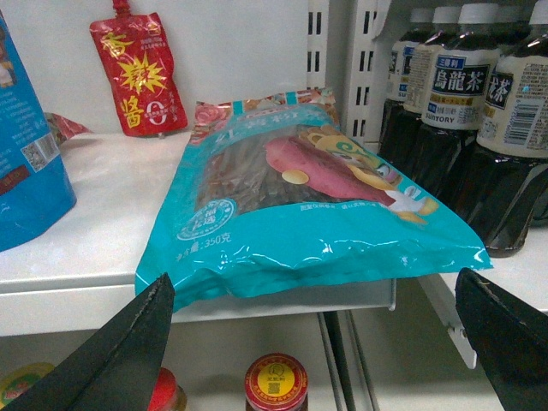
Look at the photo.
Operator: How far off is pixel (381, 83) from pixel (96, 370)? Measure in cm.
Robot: around 52.9cm
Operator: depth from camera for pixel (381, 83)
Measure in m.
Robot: around 0.508m
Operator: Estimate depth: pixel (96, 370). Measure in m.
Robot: around 0.065m
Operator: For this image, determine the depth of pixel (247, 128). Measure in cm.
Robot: around 37.3cm
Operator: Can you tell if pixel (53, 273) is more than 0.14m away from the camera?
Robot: yes
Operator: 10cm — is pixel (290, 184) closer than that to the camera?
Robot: no
